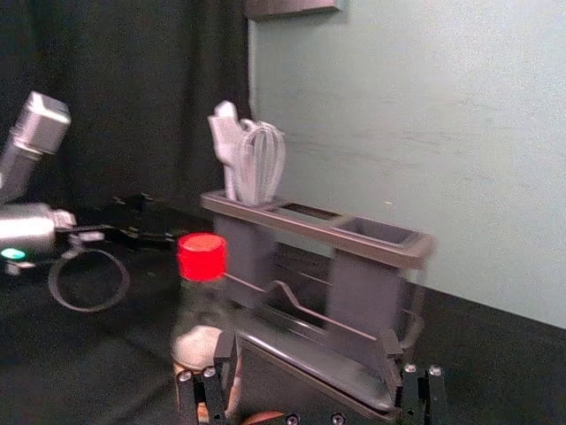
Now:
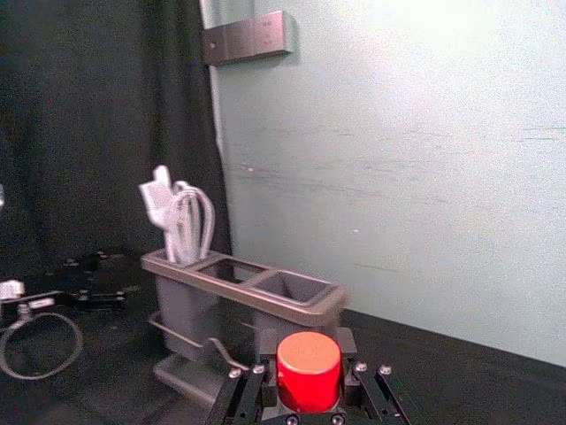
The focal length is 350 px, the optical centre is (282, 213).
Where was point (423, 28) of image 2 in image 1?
out of view
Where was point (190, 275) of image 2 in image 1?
[259, 214]
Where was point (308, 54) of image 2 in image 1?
[358, 13]
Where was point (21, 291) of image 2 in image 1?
[73, 222]
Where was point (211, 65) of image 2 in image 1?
[251, 20]
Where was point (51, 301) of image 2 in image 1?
[101, 236]
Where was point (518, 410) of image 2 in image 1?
out of view
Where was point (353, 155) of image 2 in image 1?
[394, 124]
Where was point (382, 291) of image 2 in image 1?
hidden
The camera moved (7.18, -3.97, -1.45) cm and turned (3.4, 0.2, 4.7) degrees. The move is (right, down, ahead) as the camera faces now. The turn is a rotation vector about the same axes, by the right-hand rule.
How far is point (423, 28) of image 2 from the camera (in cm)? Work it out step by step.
Same point in image 1: out of view, so can't triangulate
Depth by eye ≈ 68.4 cm
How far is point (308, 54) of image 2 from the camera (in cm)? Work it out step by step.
Same point in image 1: (358, 13)
Lens distortion: small
Without the rotation = (358, 13) rotated by (-3.4, -0.2, -4.7) degrees = (339, 35)
Shift in x = 339 - 308 = 31 px
Pixels from centre = 339 - 282 = 57 px
Depth = (focal length × move right - pixels from centre × move ahead) / shift = (350 × 7.18 - 57 × (-1.45)) / 31 = (2513 - (-82.65)) / 31 = 2595.65 / 31 = 83.7 cm
